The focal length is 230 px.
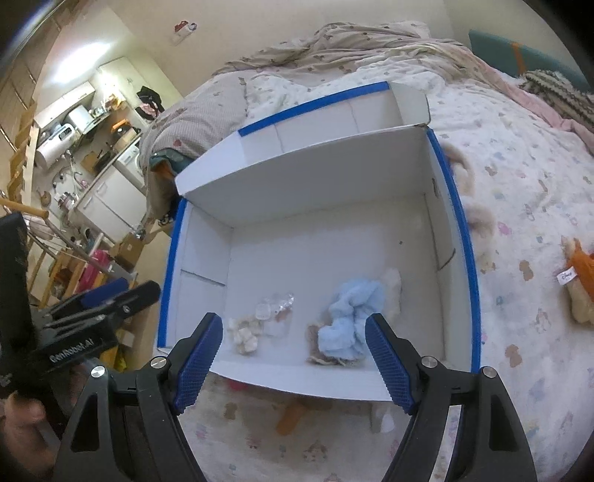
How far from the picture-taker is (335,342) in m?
0.217

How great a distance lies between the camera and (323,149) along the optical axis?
0.713 feet

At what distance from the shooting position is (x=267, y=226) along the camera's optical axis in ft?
1.208

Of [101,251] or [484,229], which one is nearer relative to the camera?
[484,229]

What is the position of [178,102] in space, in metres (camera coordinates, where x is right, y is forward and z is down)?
(-0.548, 0.781, -0.722)

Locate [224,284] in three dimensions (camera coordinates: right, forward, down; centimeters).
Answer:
(-11.8, 36.6, 4.5)

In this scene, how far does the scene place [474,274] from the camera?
0.121 meters

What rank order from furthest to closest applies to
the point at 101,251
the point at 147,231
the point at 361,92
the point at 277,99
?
the point at 147,231
the point at 101,251
the point at 277,99
the point at 361,92

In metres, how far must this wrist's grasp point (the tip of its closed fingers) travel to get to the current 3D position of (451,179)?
0.160

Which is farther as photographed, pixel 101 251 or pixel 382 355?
pixel 101 251

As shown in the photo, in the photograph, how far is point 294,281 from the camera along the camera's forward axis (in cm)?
31.4

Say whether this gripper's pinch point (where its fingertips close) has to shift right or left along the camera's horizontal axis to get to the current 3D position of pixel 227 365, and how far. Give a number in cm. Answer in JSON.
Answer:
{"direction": "left", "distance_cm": 7.6}

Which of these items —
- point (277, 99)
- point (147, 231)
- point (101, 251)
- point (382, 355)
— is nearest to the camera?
point (382, 355)

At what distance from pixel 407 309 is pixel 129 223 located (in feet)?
9.164

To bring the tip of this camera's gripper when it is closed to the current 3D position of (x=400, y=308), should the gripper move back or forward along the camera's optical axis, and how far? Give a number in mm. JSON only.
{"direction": "forward", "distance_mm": 112}

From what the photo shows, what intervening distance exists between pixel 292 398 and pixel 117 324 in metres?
0.218

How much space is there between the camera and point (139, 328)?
1.258m

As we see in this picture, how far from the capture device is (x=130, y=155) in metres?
2.072

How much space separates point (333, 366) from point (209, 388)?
0.197 metres

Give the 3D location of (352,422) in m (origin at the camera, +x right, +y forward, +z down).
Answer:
(0.064, 0.201, 0.185)

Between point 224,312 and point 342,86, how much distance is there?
897 millimetres

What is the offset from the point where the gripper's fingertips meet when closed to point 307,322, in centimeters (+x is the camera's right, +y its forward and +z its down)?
(1.5, 15.7, 4.7)

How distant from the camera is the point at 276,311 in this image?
1.010 ft

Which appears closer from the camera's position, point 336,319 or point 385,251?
point 336,319

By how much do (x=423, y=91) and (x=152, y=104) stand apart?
3.324 meters

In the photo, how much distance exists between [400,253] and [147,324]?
155.0cm

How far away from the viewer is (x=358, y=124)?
1.199ft
